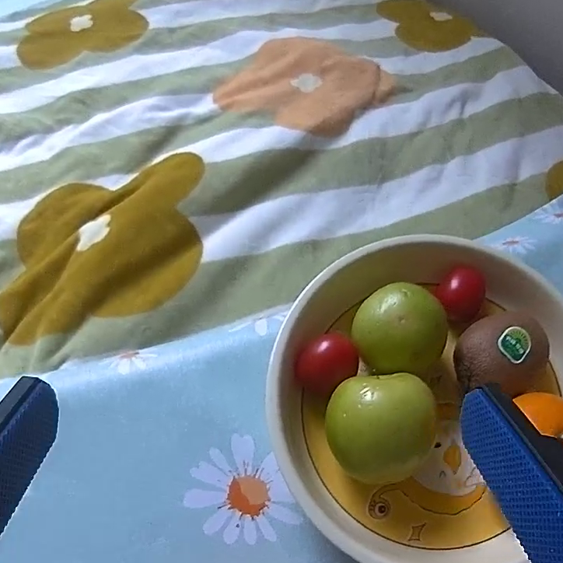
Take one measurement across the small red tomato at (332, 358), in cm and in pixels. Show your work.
Physical size ≈ 3.4 cm
Edge pixels: (299, 383), (352, 343)
Size in pixels = √((352 - 299)² + (383 - 343)²) = 66 px
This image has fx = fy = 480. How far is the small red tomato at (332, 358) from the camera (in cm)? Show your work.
Distance = focal length · physical size / size in pixels = 480 · 3.4 / 66 = 24.7 cm
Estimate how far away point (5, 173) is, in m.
0.613
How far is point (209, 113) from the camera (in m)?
0.685
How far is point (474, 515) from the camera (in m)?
0.204
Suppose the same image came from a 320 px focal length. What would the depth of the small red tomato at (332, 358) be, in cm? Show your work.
Distance = focal length · physical size / size in pixels = 320 · 3.4 / 66 = 16.5 cm
